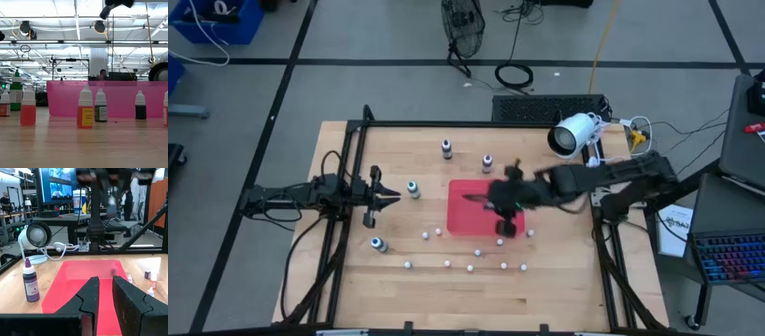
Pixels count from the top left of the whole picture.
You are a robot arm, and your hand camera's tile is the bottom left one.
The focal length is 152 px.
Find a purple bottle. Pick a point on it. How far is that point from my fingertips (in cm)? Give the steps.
Where the fingertips would meet: pixel (103, 279), depth: about 11.0 cm
Purple bottle: pixel (30, 280), depth: about 38.9 cm
Forward = object depth - fingertip depth = 38.9 - 11.0 = 27.9 cm
Right of the fingertips: about -16.3 cm
Down from the fingertips: about 5.0 cm
Distance = sqrt(forward^2 + right^2 + down^2) = sqrt(27.9^2 + (-16.3)^2 + 5.0^2) = 32.7 cm
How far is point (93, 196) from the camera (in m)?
0.678
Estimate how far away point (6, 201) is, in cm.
396.3
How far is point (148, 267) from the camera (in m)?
0.621
